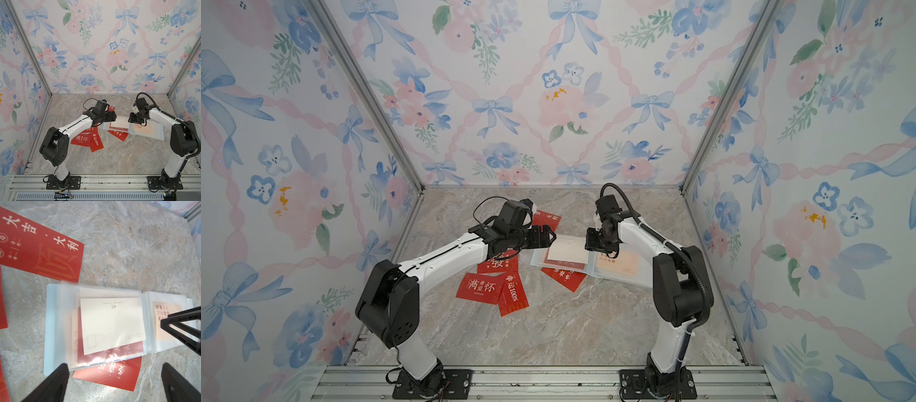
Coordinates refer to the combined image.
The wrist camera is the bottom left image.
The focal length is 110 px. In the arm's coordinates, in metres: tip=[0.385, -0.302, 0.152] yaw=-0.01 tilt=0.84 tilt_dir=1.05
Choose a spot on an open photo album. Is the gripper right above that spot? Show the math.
Open photo album: at (51, 323)
Going straight down, the gripper lands at: (83, 349)
Offset right in the image ≈ -0.053 m
Offset up in the image ≈ 0.041 m
Image right, in the arm's axes = (cos(yaw), sin(yaw)) = (cos(-0.01), sin(-0.01)) = (1.000, -0.010)
Image up, in the arm's axes = (-sin(yaw), cos(yaw)) = (0.010, 1.000)
Move = offset right × image right + offset up × image up = -0.053 × (1.000, -0.010) + 0.041 × (0.010, 1.000) = (-0.053, 0.042) m
Target = tip + move = (0.385, -0.302) + (-0.053, 0.042) = (0.332, -0.260) m
Distance to move = √((-0.053)² + 0.042²) = 0.068 m
Lined up (within 0.02 m)? 0.068 ≥ 0.02, so no
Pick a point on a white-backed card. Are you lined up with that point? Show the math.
White-backed card: at (111, 323)
Going straight down, the gripper lands at: (83, 349)
Offset right in the image ≈ 0.054 m
Offset up in the image ≈ 0.044 m
Image right, in the arm's axes = (cos(yaw), sin(yaw)) = (cos(-0.01), sin(-0.01)) = (1.000, -0.010)
Image up, in the arm's axes = (-sin(yaw), cos(yaw)) = (0.010, 1.000)
Move = offset right × image right + offset up × image up = 0.054 × (1.000, -0.010) + 0.044 × (0.010, 1.000) = (0.054, 0.043) m
Target = tip + move = (0.385, -0.302) + (0.054, 0.043) = (0.439, -0.259) m
Distance to move = √(0.054² + 0.043²) = 0.069 m
Lined up (within 0.02 m)? 0.069 ≥ 0.02, so no
